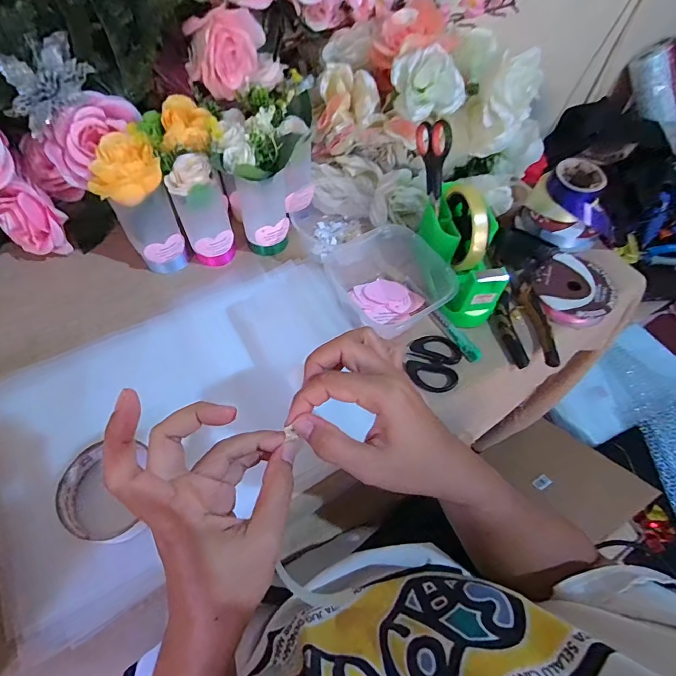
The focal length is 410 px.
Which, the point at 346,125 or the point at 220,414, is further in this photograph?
the point at 346,125

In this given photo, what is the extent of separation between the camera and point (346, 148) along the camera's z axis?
0.532 m

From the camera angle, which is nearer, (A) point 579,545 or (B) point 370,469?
(B) point 370,469

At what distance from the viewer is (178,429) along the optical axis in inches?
9.40

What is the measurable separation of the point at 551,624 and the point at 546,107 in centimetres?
129.5

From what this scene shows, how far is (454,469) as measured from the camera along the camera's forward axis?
10.49 inches

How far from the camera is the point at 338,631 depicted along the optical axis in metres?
0.304

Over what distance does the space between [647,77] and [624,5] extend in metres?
0.284

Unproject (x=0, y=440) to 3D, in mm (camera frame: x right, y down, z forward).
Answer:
(-306, 93, 371)

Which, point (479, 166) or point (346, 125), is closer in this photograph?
point (346, 125)

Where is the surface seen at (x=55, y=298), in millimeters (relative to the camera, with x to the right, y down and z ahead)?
(-322, -45, 467)

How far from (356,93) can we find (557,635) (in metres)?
0.552

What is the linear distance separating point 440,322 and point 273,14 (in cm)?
45.1

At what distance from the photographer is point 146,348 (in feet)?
1.413

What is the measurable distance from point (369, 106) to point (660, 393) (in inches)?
37.33

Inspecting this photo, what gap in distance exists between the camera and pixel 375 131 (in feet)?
1.701

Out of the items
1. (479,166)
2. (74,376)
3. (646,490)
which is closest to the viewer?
(74,376)

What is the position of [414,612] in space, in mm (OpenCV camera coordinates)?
(55, 198, 295)

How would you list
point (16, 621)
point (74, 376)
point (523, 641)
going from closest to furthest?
point (523, 641) < point (16, 621) < point (74, 376)

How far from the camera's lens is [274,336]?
1.477 feet

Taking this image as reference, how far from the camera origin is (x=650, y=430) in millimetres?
915

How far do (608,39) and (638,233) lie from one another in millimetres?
519

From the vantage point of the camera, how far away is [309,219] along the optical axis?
530mm
